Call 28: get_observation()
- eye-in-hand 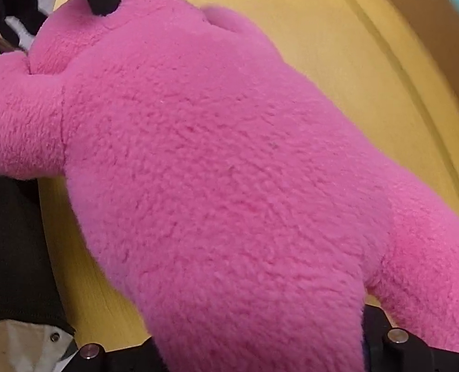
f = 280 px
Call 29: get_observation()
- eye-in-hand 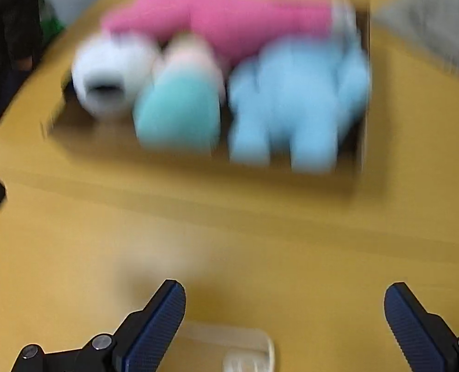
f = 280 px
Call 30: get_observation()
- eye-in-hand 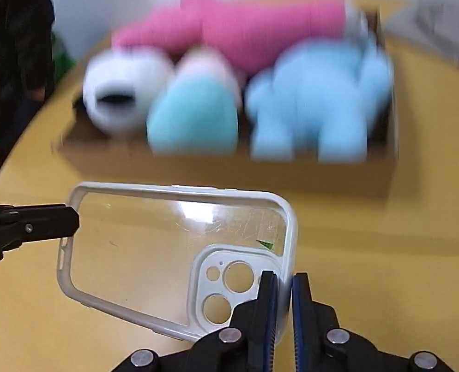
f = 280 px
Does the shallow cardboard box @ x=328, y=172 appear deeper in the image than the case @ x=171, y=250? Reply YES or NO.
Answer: YES
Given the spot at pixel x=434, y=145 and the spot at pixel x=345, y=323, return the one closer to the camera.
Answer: spot at pixel x=345, y=323
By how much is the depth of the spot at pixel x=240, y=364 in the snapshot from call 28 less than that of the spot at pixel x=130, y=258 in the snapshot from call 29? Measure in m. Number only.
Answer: 0.266
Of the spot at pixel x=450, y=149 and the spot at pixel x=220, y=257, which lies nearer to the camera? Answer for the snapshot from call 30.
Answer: spot at pixel x=220, y=257
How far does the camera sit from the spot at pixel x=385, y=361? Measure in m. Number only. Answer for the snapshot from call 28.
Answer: 0.064
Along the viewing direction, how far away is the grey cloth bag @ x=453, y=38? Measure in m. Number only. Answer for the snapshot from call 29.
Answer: 0.371
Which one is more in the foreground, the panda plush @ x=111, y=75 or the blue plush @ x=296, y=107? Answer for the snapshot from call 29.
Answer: blue plush
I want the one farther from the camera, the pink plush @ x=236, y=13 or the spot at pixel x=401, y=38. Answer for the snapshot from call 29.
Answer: spot at pixel x=401, y=38
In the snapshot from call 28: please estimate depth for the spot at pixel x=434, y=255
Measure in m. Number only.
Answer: 0.093
